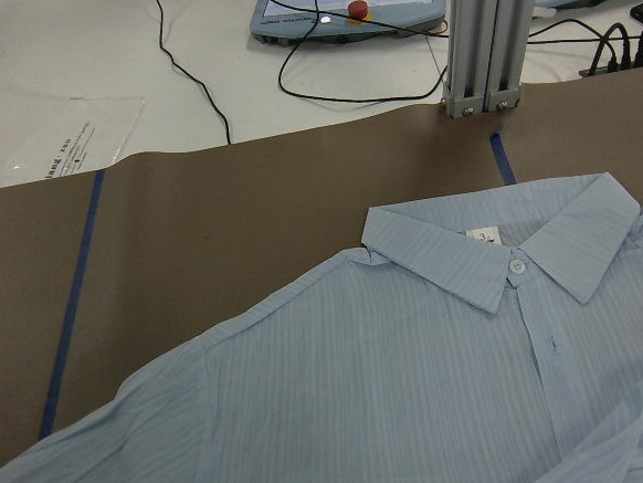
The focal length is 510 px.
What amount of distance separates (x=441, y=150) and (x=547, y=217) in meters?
0.116

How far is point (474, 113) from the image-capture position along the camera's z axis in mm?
496

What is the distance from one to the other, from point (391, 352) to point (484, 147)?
0.222 m

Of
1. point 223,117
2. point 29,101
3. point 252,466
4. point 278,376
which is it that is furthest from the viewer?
point 29,101

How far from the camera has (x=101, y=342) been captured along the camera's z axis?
0.423m

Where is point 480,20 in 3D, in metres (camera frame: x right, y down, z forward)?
(0.130, -0.181, 0.421)

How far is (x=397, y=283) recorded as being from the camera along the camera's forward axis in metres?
0.412

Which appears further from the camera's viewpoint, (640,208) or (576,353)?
(640,208)

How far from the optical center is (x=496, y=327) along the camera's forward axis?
37.7cm

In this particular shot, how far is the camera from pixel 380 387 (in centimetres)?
36.3

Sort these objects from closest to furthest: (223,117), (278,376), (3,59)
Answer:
1. (278,376)
2. (223,117)
3. (3,59)

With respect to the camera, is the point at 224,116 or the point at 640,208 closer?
the point at 640,208

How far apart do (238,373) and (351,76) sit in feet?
1.627

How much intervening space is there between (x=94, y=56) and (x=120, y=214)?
0.508 metres

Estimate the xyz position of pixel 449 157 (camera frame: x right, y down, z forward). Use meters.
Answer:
(0.119, -0.078, 0.480)

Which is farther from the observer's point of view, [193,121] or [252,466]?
[193,121]

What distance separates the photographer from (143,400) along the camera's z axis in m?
0.384

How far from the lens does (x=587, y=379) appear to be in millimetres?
345

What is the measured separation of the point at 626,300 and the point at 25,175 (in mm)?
734

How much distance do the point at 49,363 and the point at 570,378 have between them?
40.1 cm

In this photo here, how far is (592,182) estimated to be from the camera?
0.429 m

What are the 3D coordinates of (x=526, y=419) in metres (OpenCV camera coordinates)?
(0.135, 0.117, 0.336)

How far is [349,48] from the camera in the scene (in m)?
0.776
